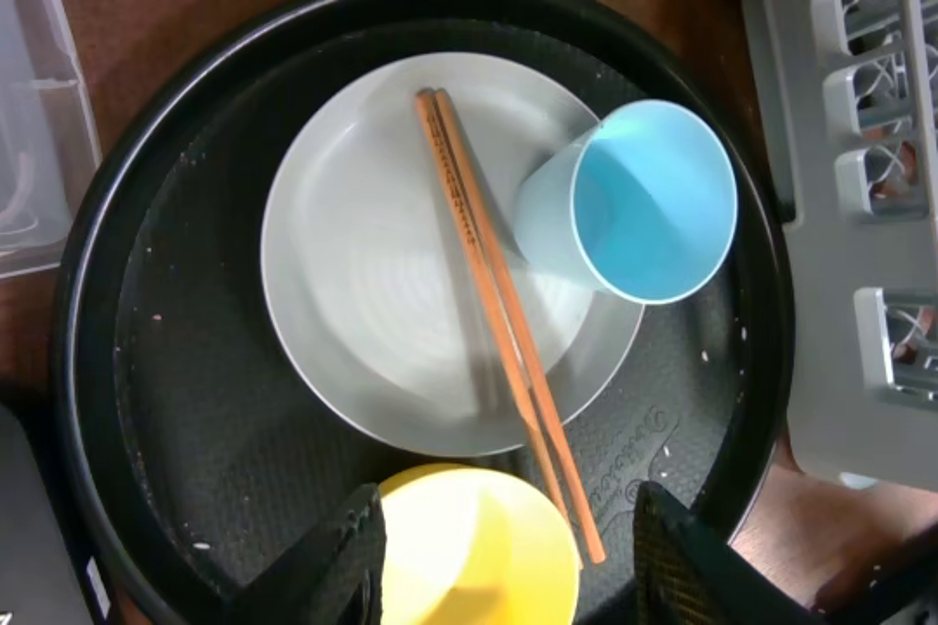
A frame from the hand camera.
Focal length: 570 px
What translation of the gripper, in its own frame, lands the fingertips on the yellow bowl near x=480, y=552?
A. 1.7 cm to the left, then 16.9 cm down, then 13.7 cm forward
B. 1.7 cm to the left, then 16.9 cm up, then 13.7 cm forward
A
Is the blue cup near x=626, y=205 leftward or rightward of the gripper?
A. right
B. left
A
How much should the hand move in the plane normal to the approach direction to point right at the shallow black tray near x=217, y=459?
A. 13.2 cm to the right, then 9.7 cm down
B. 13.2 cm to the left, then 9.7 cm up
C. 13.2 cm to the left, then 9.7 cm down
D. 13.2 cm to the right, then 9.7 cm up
C
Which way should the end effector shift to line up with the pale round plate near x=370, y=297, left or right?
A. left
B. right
A
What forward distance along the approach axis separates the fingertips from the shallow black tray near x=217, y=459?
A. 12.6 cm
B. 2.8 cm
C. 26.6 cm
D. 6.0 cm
A
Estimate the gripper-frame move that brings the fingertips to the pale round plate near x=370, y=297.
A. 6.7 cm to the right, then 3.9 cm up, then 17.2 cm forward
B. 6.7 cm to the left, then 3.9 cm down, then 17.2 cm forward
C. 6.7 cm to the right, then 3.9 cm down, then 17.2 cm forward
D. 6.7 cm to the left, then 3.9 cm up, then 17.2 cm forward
B
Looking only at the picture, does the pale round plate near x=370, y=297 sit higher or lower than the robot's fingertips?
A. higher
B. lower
A
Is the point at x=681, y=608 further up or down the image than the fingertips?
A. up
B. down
B
